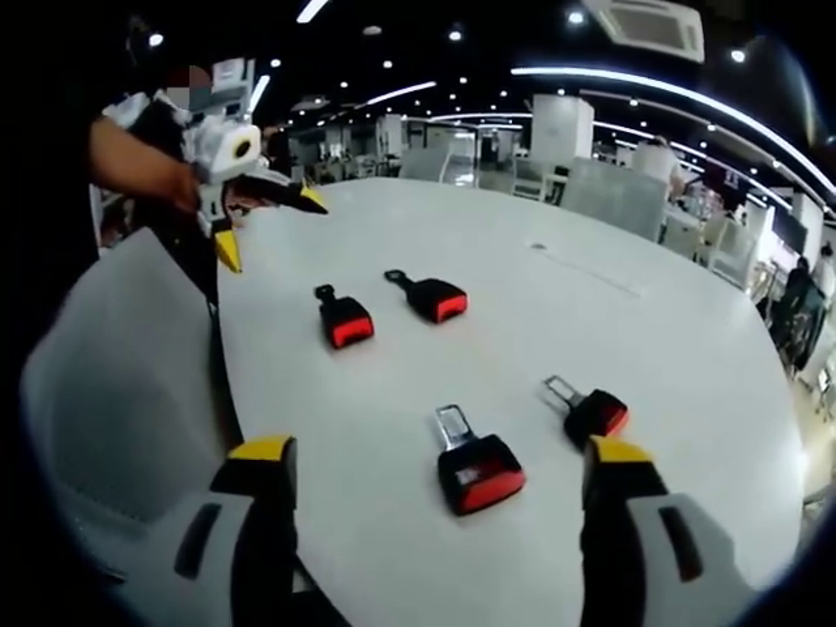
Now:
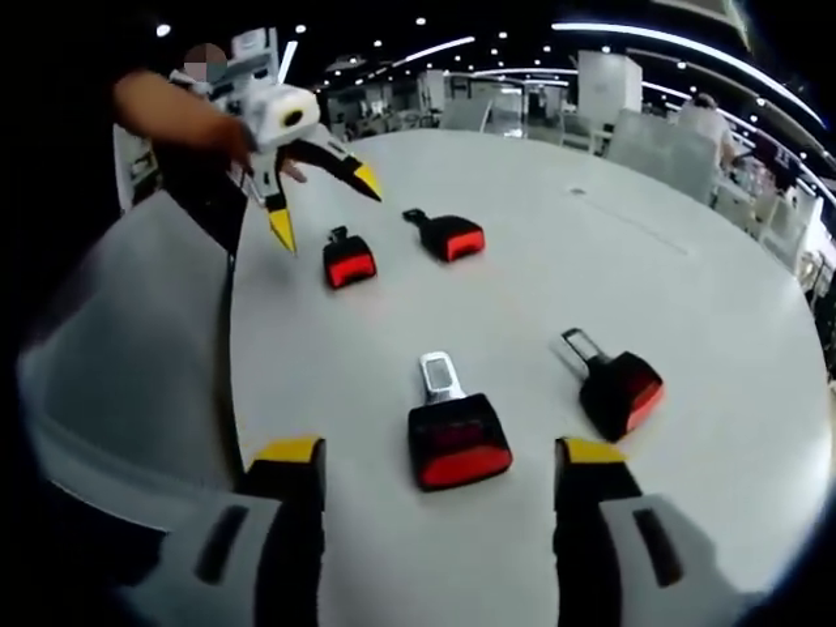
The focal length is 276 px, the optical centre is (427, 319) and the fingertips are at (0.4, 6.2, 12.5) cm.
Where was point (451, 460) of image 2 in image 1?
[479, 487]
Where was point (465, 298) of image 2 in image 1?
[457, 356]
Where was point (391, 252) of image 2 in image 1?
[382, 314]
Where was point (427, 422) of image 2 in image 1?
[456, 461]
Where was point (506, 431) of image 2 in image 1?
[517, 459]
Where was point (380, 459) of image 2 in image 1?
[416, 496]
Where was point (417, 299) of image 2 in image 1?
[415, 359]
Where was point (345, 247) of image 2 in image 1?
[342, 309]
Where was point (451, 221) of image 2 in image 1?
[435, 284]
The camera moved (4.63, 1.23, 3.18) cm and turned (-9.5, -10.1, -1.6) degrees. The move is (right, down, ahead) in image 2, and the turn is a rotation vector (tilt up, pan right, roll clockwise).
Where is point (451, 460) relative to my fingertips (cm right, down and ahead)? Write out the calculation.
In image 1: (479, 487)
Lens distortion: too large to triangulate
Depth by eye: about 12.0 cm
Right of the camera: about 1.2 cm
Down from the camera: about 6.8 cm
Offset = (right, down, depth) - fingertips = (1.2, 6.8, 12.0) - (0.4, 6.2, 12.5) = (0.8, 0.6, -0.5) cm
Between the fingers? yes
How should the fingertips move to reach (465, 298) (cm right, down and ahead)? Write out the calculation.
In image 1: (457, 356)
Lens distortion: small
Without the rotation = (457, 356) rotated by (9.5, 10.1, 1.6) degrees = (507, 312)
Shift in x = 507 - 465 = 42 px
Pixels from centre = 507 - 427 = 80 px
Depth = (focal length * move right - pixels from centre * move ahead) / shift = (276 * 4.63 - 80 * 3.18) / 42 = (1277.88 - 254.4) / 42 = 1023.48 / 42 = 24.4 cm
Right of the camera = (x - centre x) * depth / focal length = (465 - 427) * 24.4 / 276 = 3.4 cm
Down from the camera = (y - centre y) * depth / focal length = (298 - 319) * 24.4 / 276 = -1.9 cm
Offset = (right, down, depth) - fingertips = (3.4, -1.9, 24.4) - (0.4, 6.2, 12.5) = (3.0, -8.1, 11.9) cm
Between the fingers? no
